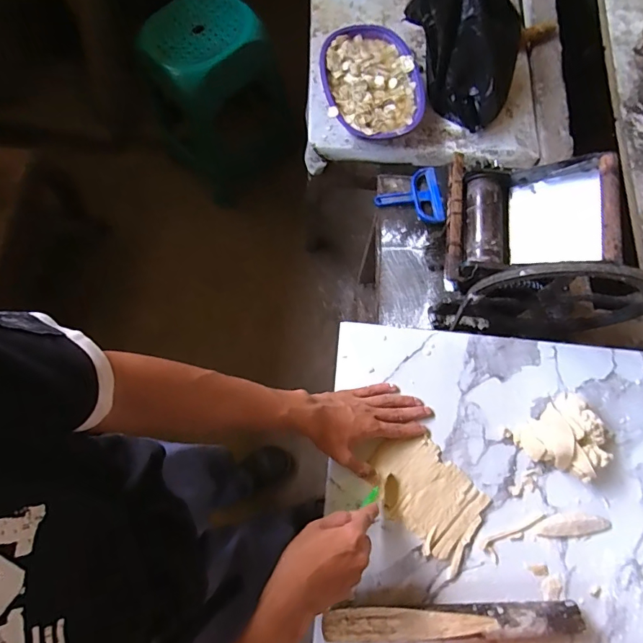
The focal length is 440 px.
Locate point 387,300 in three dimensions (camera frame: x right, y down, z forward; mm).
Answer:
(137, -44, 919)

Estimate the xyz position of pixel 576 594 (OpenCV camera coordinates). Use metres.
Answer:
(0.323, 0.346, 0.560)

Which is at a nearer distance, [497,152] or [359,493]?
[359,493]

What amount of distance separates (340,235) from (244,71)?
2.102ft

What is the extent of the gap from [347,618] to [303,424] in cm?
23.6

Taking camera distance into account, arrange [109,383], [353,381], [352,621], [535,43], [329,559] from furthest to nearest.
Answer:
[535,43], [353,381], [352,621], [329,559], [109,383]

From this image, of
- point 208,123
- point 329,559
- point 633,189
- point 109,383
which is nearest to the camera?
point 109,383

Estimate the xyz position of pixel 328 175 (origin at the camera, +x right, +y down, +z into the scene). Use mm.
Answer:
(17, -372, 1126)

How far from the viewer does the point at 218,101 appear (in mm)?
1436

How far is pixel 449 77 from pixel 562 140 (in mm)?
321

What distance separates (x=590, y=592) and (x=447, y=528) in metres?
0.194

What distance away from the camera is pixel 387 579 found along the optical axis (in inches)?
21.87

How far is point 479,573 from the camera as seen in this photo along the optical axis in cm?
56.2

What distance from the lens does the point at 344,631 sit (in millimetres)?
516

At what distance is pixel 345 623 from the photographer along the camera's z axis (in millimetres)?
519

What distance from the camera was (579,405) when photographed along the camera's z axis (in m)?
0.597

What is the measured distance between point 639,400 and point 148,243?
1.628m

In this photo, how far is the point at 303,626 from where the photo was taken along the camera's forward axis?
1.314 ft

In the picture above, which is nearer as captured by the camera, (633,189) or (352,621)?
(352,621)

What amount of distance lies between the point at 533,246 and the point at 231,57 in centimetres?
102.4

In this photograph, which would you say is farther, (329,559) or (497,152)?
(497,152)

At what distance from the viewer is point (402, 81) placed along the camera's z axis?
3.344ft

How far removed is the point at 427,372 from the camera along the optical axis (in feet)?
2.101
